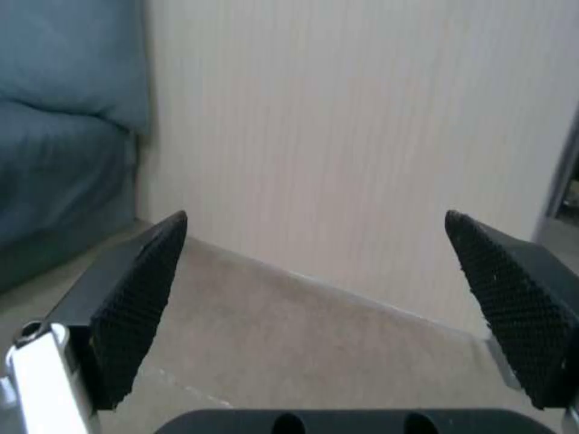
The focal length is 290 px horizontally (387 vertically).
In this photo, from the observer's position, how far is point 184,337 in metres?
0.70

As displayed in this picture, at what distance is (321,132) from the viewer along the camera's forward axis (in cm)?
82.1

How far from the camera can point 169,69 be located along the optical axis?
0.92 m

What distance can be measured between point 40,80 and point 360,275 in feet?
3.40

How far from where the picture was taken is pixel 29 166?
0.69m

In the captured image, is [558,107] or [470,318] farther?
[470,318]

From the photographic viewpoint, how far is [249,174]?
0.93 m

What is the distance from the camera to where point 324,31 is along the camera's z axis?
0.75 meters

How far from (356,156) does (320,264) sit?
28.4cm

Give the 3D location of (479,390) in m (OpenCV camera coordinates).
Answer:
(0.457, 0.316, 0.701)

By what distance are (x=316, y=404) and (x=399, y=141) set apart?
52.2cm

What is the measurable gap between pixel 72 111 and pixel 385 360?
104.1 centimetres

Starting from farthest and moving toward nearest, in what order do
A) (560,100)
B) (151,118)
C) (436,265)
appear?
(151,118), (436,265), (560,100)

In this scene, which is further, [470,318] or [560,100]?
[470,318]

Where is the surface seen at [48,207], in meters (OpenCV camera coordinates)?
(-0.610, -0.018, 0.736)

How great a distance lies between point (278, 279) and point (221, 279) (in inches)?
7.05

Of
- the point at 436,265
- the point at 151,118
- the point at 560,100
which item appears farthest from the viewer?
the point at 151,118

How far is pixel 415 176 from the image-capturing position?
771mm

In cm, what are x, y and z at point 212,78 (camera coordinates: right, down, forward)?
(-23.3, -31.2, 88.3)

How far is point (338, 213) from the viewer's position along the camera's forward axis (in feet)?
2.86

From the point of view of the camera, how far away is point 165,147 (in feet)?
3.31

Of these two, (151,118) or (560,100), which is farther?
(151,118)

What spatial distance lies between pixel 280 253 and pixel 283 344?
0.28 m
